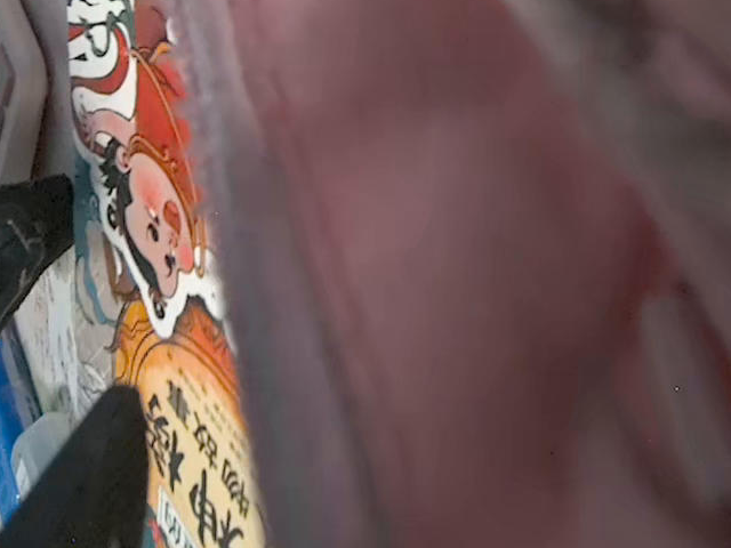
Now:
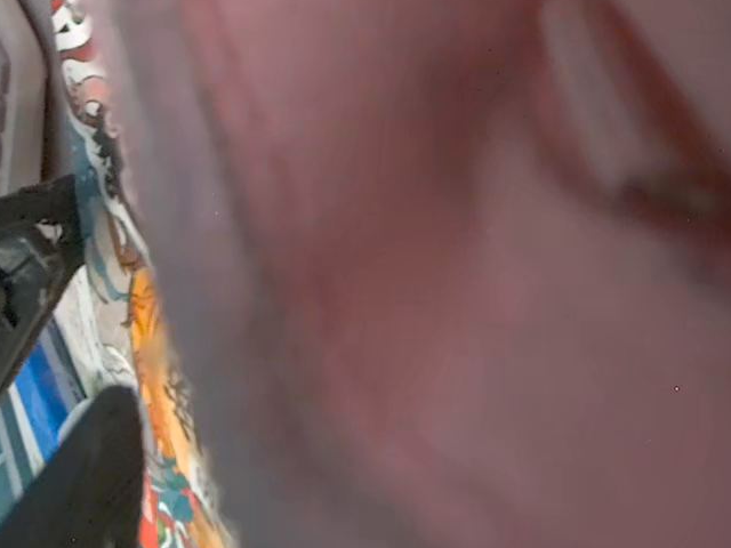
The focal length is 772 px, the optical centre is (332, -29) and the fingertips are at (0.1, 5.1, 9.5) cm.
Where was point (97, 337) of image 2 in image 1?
[72, 354]
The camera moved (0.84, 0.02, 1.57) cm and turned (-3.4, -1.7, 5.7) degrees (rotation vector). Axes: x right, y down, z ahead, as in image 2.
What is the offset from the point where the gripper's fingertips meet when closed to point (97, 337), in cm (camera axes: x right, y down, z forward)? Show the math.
In image 1: (72, 354)
Lens distortion: small, but non-square pixels can throw off triangulation
Estimated depth ≈ 28.1 cm
Right of the camera ≈ -8.6 cm
Down from the camera ≈ 12.4 cm
From the fingertips = (right, down, depth) − fingertips = (-8.6, 12.4, 28.1) − (0.1, 5.1, 9.5) = (-8.7, 7.3, 18.6) cm
Is that point where the fingertips would close? no
